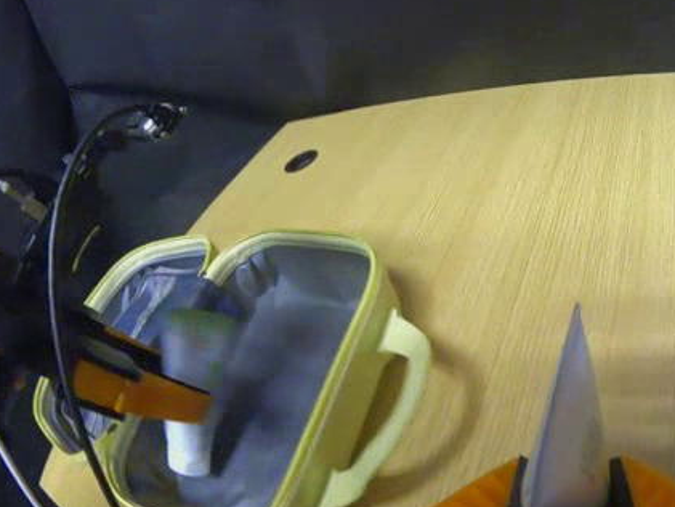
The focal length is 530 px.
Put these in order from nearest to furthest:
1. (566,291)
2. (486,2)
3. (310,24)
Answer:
(566,291) → (486,2) → (310,24)

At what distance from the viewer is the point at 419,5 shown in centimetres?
58.1

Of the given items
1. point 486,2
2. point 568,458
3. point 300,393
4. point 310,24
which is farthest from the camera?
point 310,24

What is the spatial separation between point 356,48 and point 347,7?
0.077 m

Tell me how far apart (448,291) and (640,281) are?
0.168 m

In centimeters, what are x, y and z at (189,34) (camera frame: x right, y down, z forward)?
(-28.0, -38.4, 76.6)

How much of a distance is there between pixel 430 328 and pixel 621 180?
0.245 m

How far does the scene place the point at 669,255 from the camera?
13.79 inches

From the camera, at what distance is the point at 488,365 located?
37.3 cm

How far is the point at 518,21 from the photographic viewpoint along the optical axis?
542 millimetres

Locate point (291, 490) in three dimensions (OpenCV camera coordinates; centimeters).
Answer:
(-4.3, 16.3, 29.7)

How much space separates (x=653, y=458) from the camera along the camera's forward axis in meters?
0.253

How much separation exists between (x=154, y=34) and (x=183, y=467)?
2.399ft

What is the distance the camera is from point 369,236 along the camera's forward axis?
1.853ft

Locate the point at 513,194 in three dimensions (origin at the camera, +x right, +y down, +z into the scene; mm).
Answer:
(176, -68, 497)

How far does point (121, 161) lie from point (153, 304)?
46.9 centimetres

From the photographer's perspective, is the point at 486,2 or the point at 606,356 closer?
the point at 606,356

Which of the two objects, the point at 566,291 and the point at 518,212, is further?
the point at 518,212

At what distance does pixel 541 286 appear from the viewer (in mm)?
399

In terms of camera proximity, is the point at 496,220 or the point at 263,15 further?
the point at 263,15

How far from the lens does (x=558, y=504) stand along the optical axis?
9.9 cm

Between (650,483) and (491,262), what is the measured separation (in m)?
0.352

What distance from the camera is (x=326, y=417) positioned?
0.324 metres
